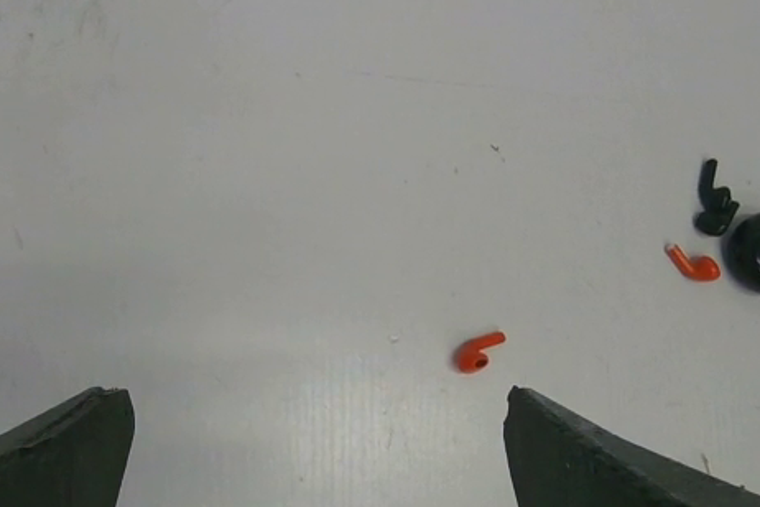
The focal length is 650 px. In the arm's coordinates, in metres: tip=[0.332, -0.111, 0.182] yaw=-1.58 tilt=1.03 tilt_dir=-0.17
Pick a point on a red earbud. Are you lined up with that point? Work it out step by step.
Red earbud: at (698, 267)
Spot straight below the gripper: (230, 403)
Offset right in the image ≈ 0.265 m
Offset up in the image ≈ 0.079 m
Image right, in the arm's axes = (cos(yaw), sin(yaw)) = (cos(-1.58), sin(-1.58)) = (-0.009, -1.000)
Image up, in the arm's axes = (-sin(yaw), cos(yaw)) = (1.000, -0.009)
Move = offset right × image right + offset up × image up = 0.265 × (-0.009, -1.000) + 0.079 × (1.000, -0.009) = (0.077, -0.266) m
Goal = tip + move = (0.332, -0.111) + (0.077, -0.266) = (0.409, -0.377) m
Length of the move = √(0.077² + (-0.266)²) = 0.277 m
Lined up (within 0.02 m)? 0.277 ≥ 0.02, so no
